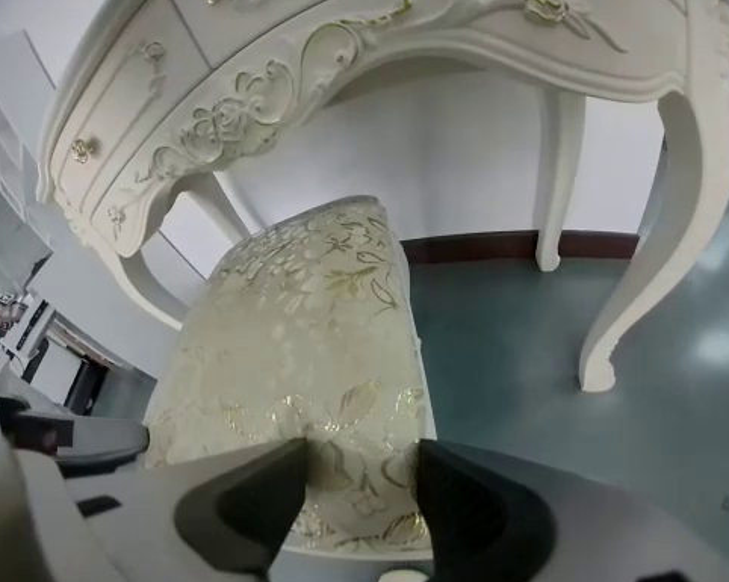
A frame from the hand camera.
Does the point at (413, 257) fall at a range of less than 60 cm from the camera? True or false?
Answer:
false
How far back from the lens is the point at (540, 362)?
Answer:
~44.8 cm
How much extra depth does the point at (433, 280) have over the point at (327, 150)?
Answer:
~15.0 cm
Depth to the point at (179, 260), please.
Answer:
~104.4 cm
What's the distance from my viewpoint to the point at (468, 390)?
Answer:
~46.8 cm
For this image, determine the depth of the point at (468, 362).
Answer:
~51.9 cm
